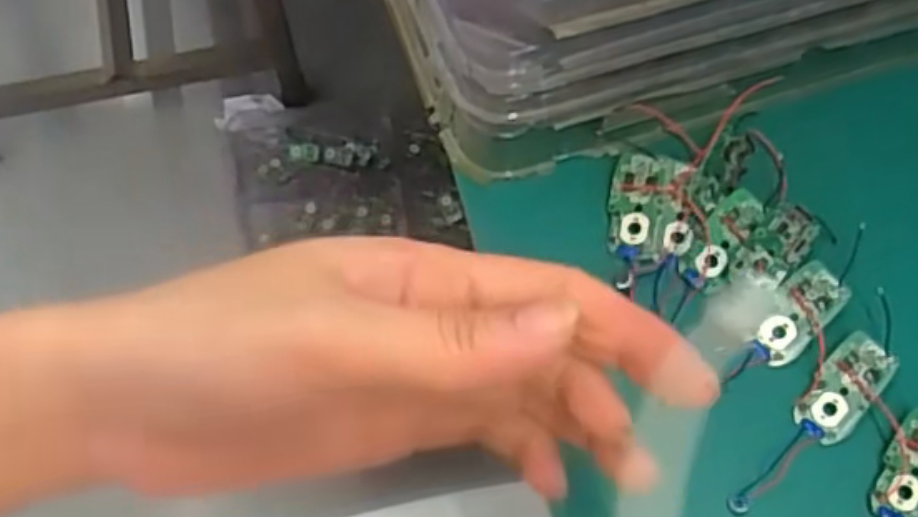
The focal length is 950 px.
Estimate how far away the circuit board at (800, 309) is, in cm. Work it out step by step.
Edge pixels: (834, 274), (755, 358)
True size ≈ 3.9 cm
Size in pixels = √((834 − 755)² + (358 − 274)²) = 115 px
Distance from the camera = focal length × true size ÷ size in pixels = 950 × 3.9 ÷ 115 = 32.2 cm
